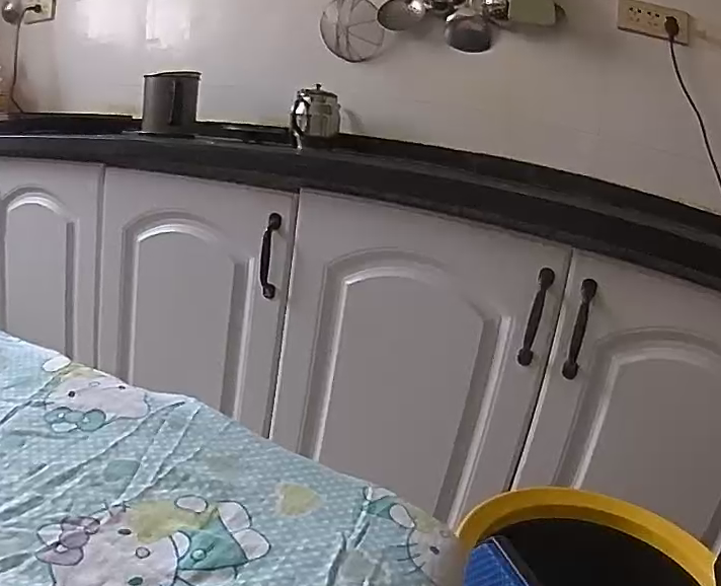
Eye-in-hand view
Would you say the spot at (554,408) is behind the spot at (379,42), depth-wise, from the camera's view? Write 1 for yes and 0 for no.
Answer: 0
Looking at this photo, what's the depth of the spot at (365,228)?
Answer: about 86.5 centimeters
please estimate depth for the spot at (622,393)
Answer: about 75.2 centimeters
